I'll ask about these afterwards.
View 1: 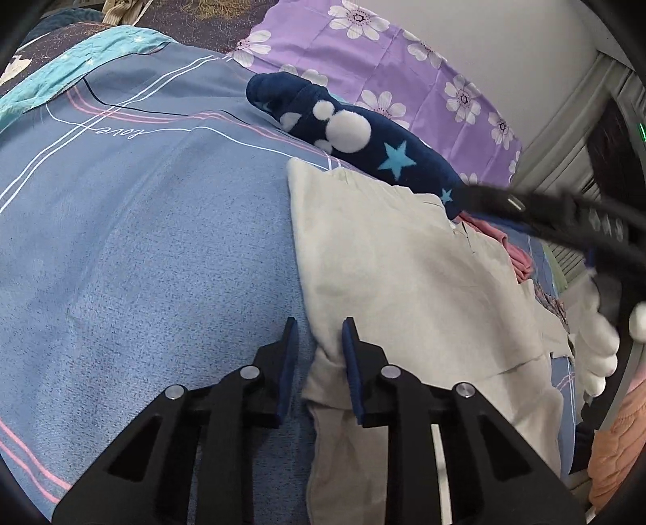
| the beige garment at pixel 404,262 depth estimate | 17 cm |
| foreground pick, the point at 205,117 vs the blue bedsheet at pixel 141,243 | the blue bedsheet at pixel 141,243 |
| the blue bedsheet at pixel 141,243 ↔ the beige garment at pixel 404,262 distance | 17 cm |
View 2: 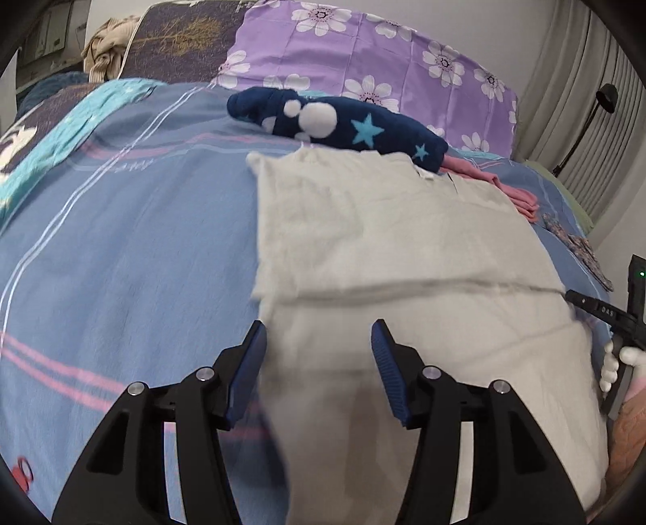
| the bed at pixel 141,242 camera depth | 16 cm |
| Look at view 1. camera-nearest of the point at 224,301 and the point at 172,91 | the point at 224,301 |
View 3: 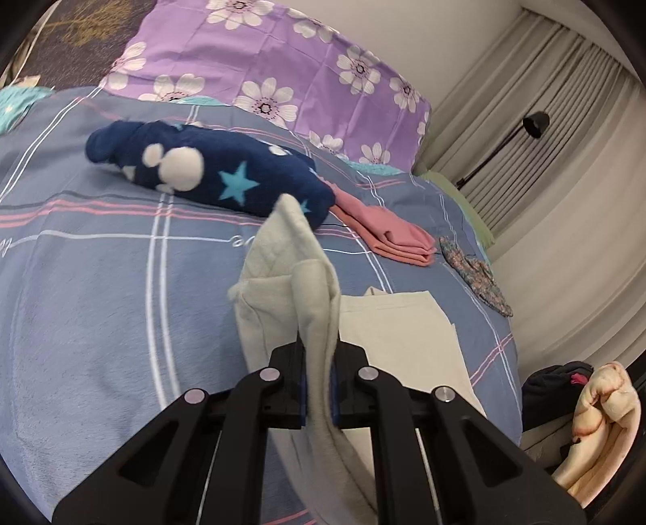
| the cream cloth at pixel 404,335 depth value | 32 cm |
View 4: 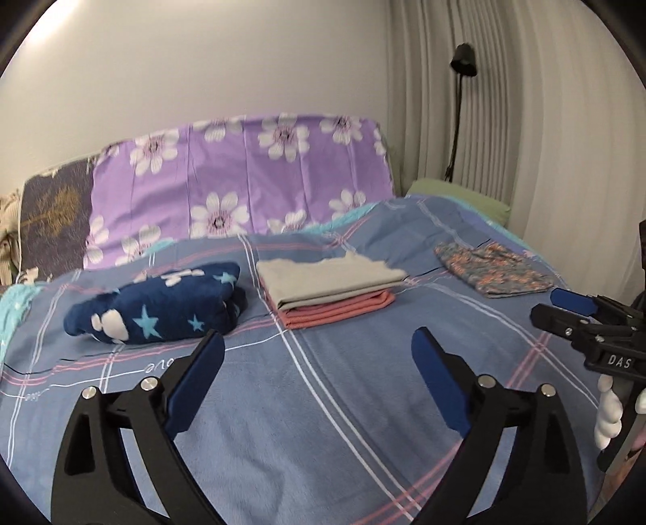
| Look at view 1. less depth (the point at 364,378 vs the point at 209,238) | the point at 364,378 |
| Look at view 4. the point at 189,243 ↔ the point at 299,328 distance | 50 cm |
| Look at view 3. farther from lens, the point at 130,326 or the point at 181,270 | the point at 181,270 |
